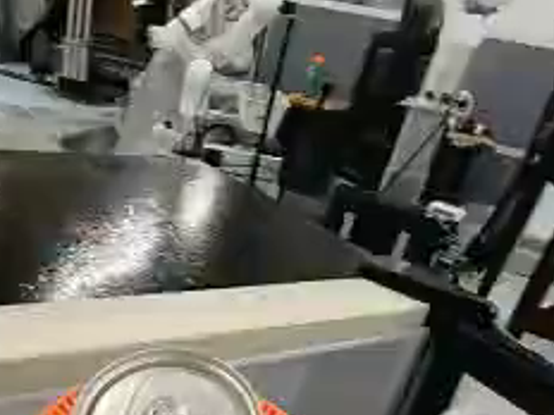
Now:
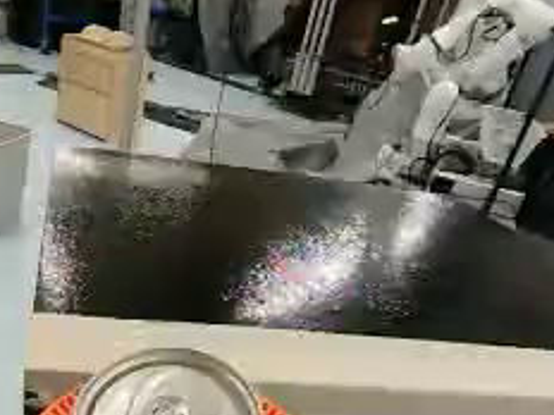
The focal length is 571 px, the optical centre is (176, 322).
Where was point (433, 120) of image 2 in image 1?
[195, 97]
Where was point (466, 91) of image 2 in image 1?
[220, 68]
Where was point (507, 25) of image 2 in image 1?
[243, 5]
